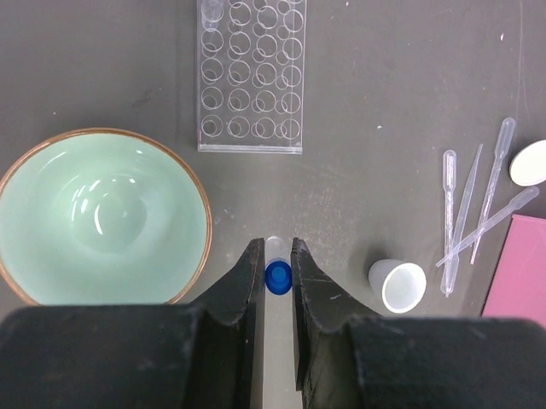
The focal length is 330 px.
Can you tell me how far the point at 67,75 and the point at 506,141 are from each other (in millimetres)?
400

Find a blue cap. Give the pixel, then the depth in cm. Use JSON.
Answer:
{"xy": [276, 278], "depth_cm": 13.1}

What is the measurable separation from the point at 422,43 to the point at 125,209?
29.1cm

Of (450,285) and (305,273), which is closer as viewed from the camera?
(305,273)

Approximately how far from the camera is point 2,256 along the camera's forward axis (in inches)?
7.20

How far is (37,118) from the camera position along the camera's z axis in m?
0.229

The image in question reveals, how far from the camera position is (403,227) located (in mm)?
326

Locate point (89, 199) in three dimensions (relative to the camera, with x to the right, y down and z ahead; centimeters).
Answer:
(-12.8, -0.4, 22.4)

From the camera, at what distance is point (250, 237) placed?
0.285m

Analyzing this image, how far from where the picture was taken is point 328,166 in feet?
0.966

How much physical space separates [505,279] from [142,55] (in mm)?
408

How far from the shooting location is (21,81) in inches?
8.81

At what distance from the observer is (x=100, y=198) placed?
0.227m

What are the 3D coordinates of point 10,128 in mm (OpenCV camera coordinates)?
(-183, -53, 226)

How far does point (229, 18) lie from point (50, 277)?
220mm

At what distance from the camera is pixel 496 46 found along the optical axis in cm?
32.4

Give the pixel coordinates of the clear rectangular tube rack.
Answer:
(250, 77)

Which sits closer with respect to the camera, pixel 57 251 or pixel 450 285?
pixel 57 251

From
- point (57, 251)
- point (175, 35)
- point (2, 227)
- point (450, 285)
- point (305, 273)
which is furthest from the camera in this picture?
point (450, 285)
